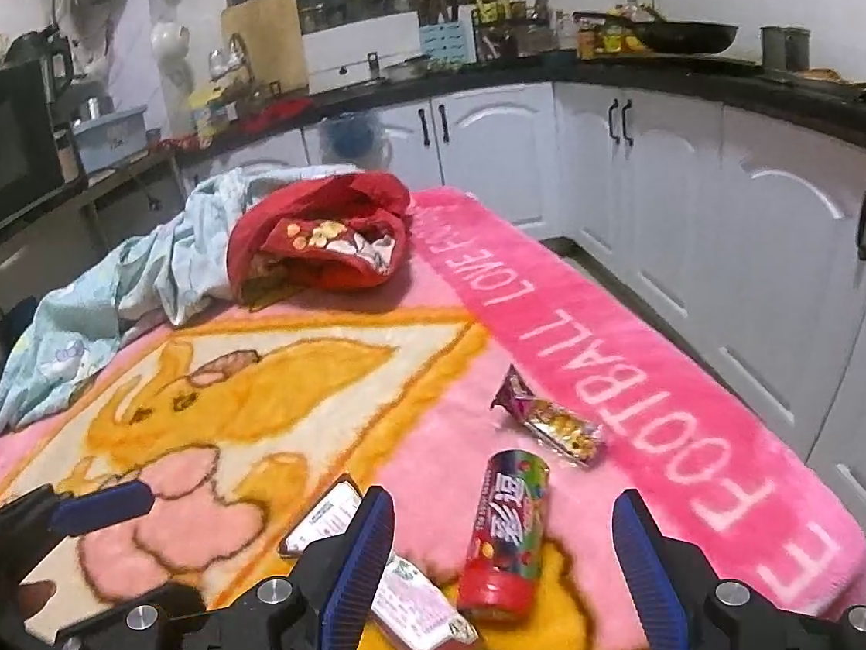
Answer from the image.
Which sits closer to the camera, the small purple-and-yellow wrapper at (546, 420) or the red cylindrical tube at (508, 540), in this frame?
the red cylindrical tube

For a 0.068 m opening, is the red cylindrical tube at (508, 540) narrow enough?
yes

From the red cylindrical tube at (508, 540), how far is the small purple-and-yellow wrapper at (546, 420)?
10 cm

